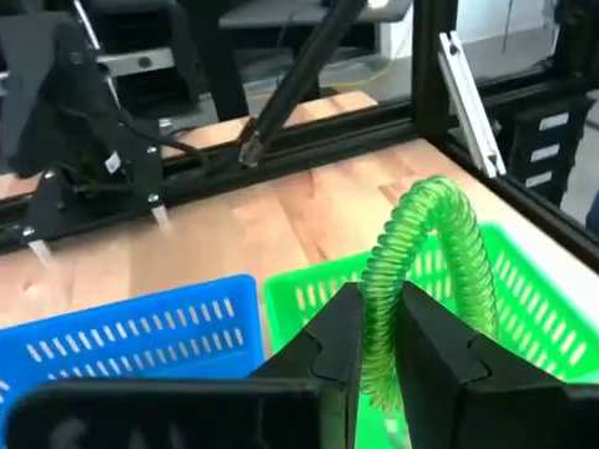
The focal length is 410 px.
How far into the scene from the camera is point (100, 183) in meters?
0.389

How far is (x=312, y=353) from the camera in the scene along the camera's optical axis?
0.064 m

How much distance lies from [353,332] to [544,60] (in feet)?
2.041

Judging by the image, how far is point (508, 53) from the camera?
9.276 ft

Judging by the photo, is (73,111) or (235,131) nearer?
(73,111)

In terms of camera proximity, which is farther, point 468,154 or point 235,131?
point 235,131

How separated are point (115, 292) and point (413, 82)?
0.356 meters

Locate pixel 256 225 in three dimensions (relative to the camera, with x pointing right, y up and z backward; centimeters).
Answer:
(-3.8, -0.1, -37.7)

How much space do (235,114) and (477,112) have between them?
63.2 cm

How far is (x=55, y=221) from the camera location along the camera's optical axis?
38.3 cm

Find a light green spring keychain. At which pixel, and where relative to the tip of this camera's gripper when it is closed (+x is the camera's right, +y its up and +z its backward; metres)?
[388,257], offset (0.001, 0.012, 0.008)

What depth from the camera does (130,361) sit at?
259 millimetres

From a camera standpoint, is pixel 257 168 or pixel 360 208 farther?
pixel 257 168

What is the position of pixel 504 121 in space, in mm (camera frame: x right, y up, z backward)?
(255, 128, -479)

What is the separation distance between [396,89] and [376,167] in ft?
6.969

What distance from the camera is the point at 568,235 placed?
0.300 m

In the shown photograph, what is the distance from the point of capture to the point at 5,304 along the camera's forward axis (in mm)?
343

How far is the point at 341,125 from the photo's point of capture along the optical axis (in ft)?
1.533
